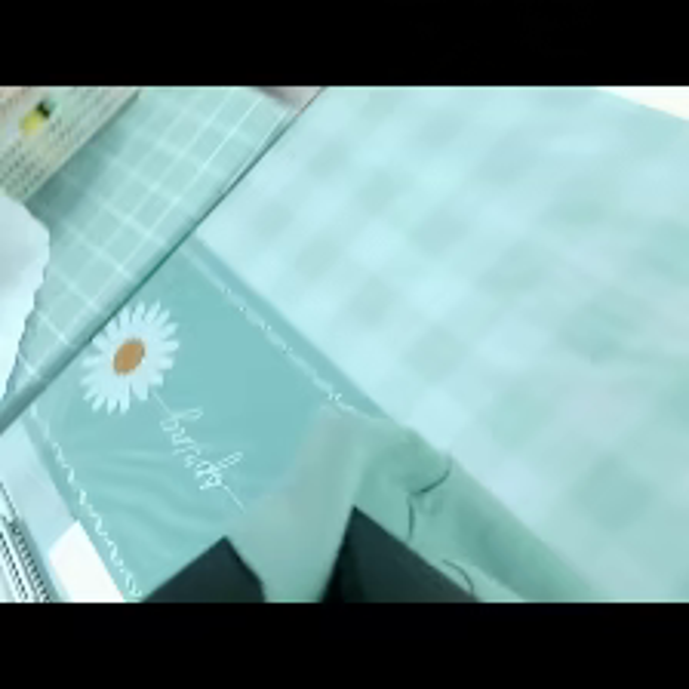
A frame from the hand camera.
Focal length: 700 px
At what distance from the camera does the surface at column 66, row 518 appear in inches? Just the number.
24.6
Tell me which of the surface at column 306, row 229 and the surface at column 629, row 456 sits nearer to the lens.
surface at column 629, row 456
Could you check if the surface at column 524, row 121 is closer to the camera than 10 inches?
No
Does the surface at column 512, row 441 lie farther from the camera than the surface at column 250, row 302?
No
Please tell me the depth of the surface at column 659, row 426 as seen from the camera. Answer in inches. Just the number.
16.3
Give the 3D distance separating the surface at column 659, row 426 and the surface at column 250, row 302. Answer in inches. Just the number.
13.4
